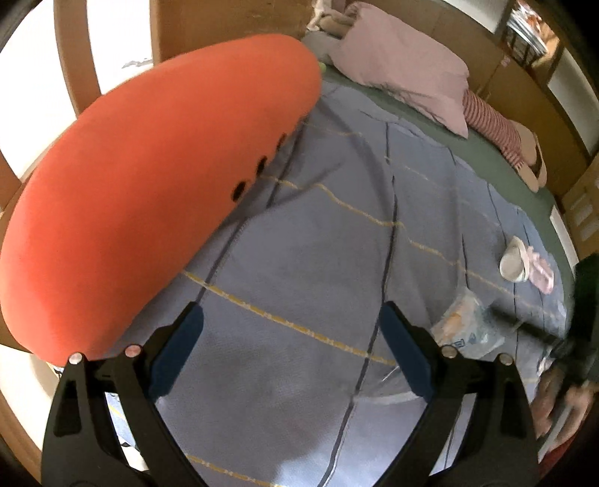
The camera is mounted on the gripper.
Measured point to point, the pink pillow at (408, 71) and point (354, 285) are 25.5 inches apart.
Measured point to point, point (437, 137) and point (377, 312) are 20.0 inches apart.
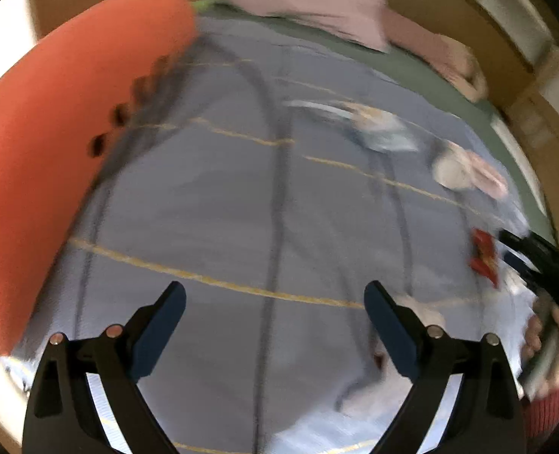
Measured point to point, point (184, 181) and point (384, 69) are 21.7 inches apart.
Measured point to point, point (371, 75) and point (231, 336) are 20.4 inches apart.
